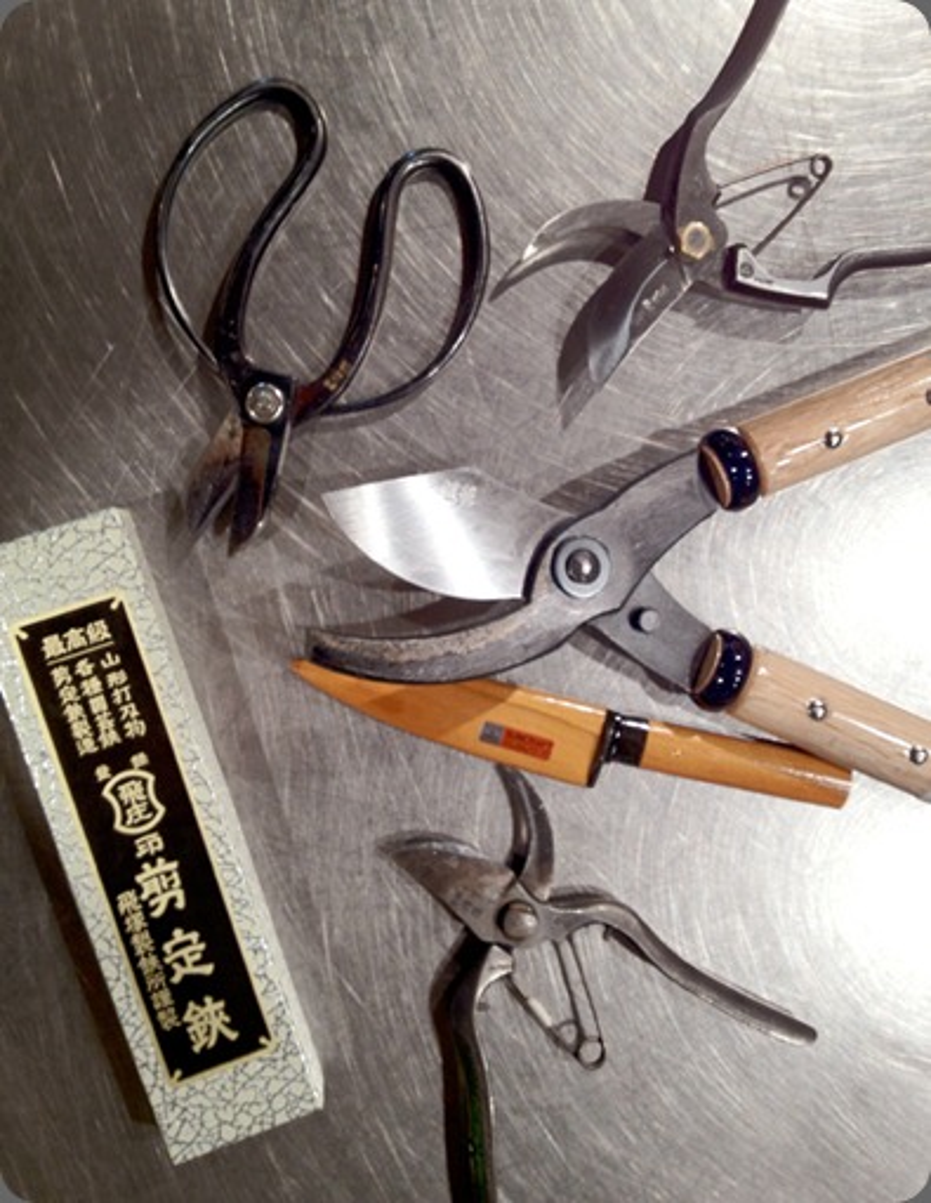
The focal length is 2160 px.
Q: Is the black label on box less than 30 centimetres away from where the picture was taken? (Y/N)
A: N
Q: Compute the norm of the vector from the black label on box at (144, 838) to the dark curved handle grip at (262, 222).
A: about 23.3 centimetres
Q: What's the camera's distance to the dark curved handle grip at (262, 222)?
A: about 81.0 centimetres
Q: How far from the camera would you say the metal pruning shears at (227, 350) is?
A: about 79.8 centimetres
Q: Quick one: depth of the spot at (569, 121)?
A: about 83.0 centimetres
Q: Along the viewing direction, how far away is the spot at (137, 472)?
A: about 82.9 centimetres
